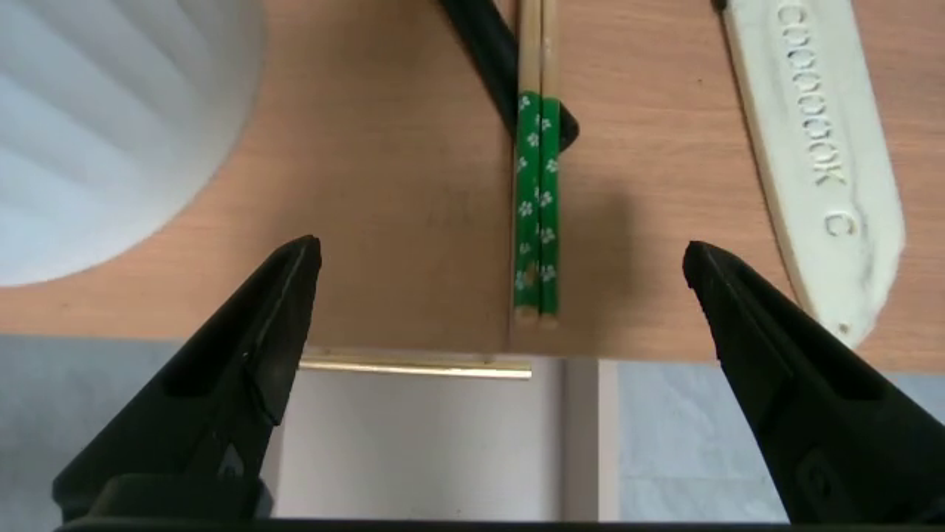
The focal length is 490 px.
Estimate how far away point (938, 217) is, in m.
0.197
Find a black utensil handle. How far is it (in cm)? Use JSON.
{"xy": [480, 53], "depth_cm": 19.3}
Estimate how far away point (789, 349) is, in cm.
8.9
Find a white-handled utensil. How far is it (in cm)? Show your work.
Pixel: (820, 163)
Endpoints: (761, 182), (887, 151)
Span in the image = sqrt((887 - 761)^2 + (182 - 151)^2) = 130 px
Physical span: about 4.8 cm
Depth = focal length * physical span / span in the image = 490 * 4.8 / 130 = 18.1 cm
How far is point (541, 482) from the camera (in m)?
0.533
